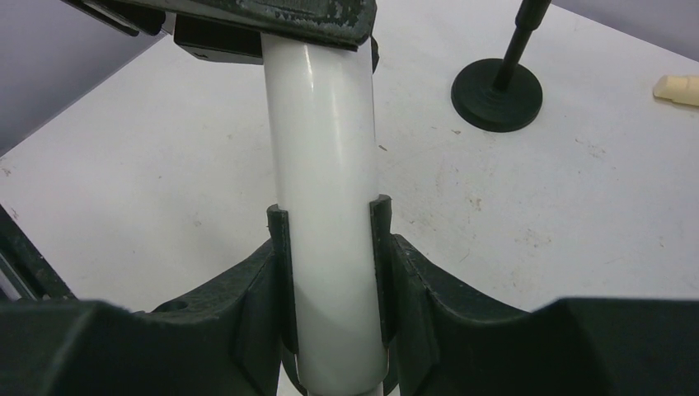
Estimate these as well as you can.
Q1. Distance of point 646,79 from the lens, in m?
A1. 0.452 metres

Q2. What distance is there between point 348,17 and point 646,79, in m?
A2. 0.537 metres

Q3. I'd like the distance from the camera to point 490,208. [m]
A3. 0.391 metres

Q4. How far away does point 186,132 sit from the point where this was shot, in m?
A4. 0.466 metres

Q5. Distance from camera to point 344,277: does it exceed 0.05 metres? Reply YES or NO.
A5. YES

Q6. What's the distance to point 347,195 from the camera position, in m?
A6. 0.108 metres

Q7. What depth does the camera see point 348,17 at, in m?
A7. 0.090 metres

